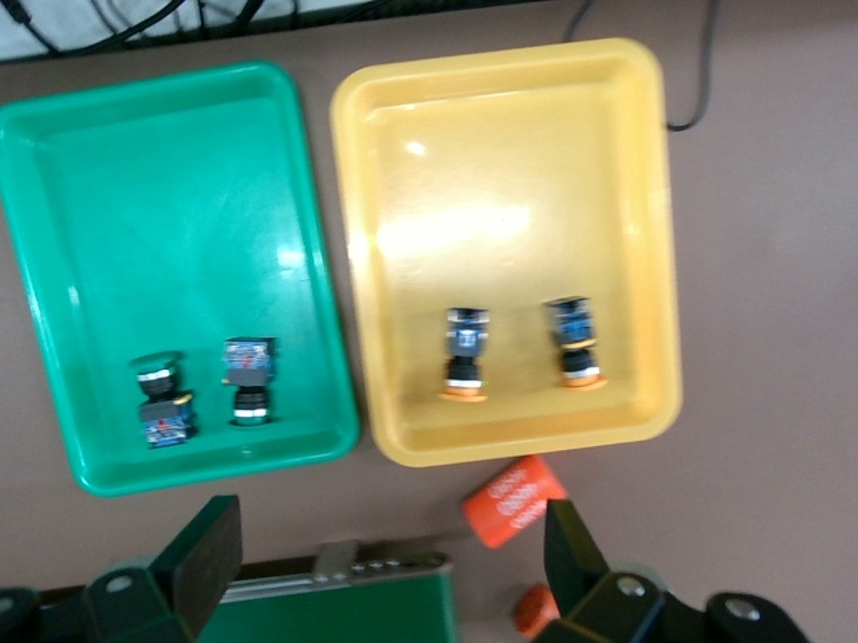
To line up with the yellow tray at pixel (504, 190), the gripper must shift right.
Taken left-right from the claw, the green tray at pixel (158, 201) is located 8.8 inches left.
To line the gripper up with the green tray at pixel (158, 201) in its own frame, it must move 5.2 inches up.
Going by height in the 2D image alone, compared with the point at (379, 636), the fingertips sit higher.
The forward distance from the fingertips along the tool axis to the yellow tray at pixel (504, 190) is 12.0 inches.
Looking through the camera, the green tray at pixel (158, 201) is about 17.6 inches away.
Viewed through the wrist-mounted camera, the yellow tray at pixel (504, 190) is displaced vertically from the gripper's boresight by 5.5 inches up.
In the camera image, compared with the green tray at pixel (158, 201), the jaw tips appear lower.
